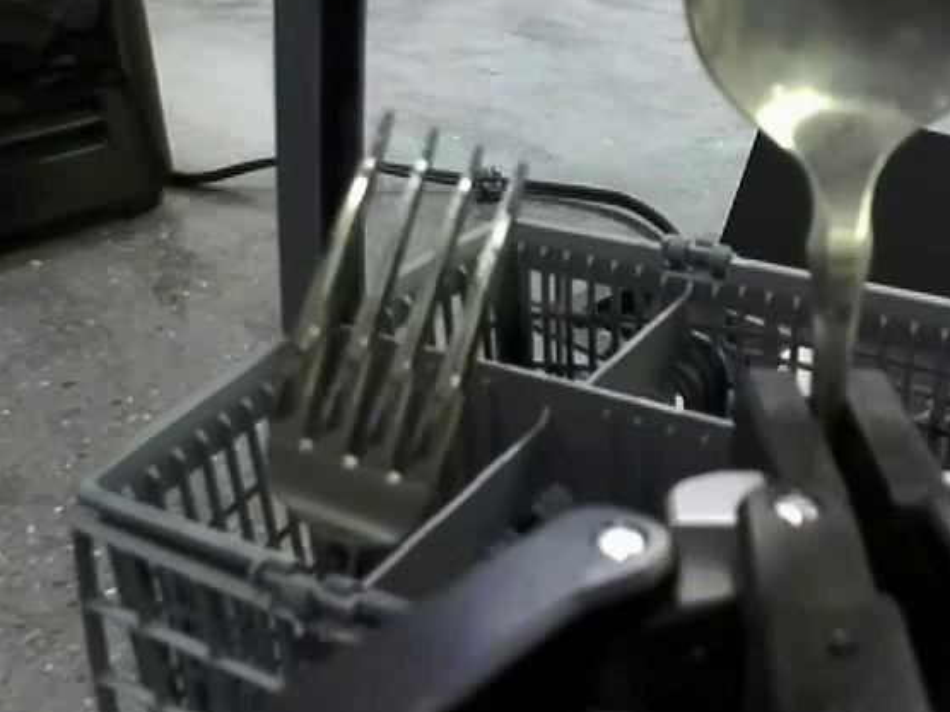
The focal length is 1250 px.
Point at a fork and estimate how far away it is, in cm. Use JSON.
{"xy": [363, 427], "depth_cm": 26.9}
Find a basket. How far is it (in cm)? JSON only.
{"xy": [636, 367], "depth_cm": 28.7}
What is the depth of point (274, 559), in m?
0.197
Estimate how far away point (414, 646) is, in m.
0.105
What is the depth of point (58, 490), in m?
0.433
